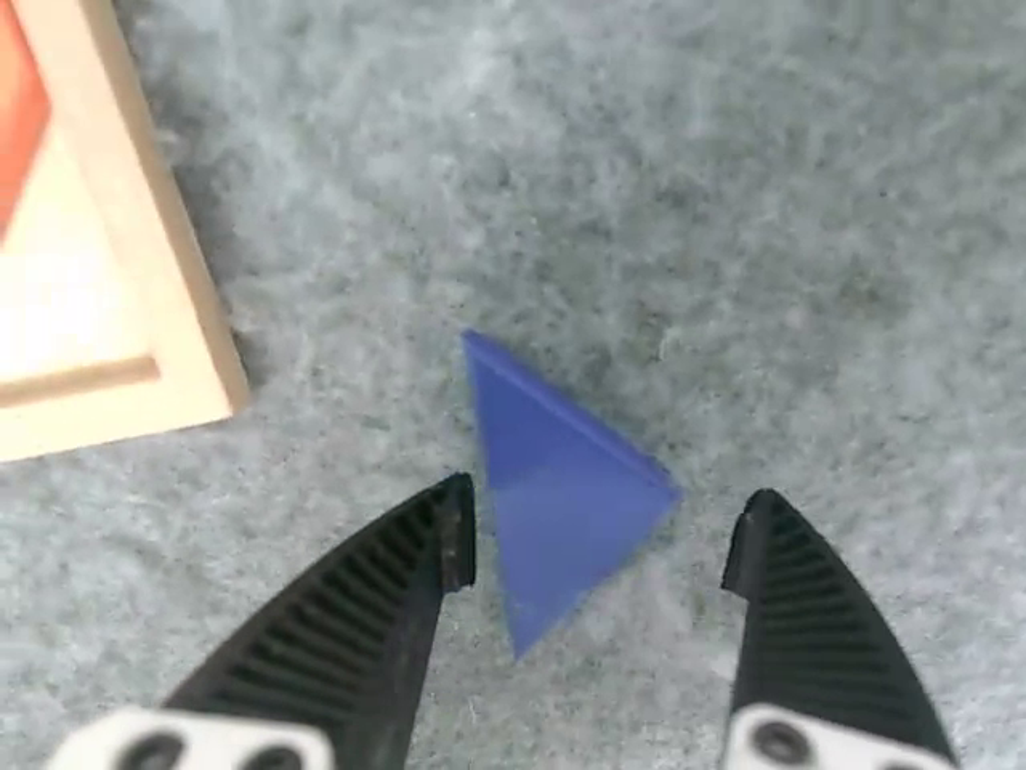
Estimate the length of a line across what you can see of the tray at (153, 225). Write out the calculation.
Real size ≈ 6.7 cm
Edges: (125, 44), (125, 438)
Size in the image = 438 − 44 = 394 px
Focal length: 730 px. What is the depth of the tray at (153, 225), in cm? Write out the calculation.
Depth = focal length × real size ÷ size in the image = 730 × 6.7 ÷ 394 = 12.4 cm
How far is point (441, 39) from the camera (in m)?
0.115
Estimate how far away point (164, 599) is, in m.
0.153
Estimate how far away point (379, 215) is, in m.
0.125
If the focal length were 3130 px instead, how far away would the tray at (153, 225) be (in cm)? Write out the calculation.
Depth = focal length × real size ÷ size in the image = 3130 × 6.7 ÷ 394 = 53.2 cm
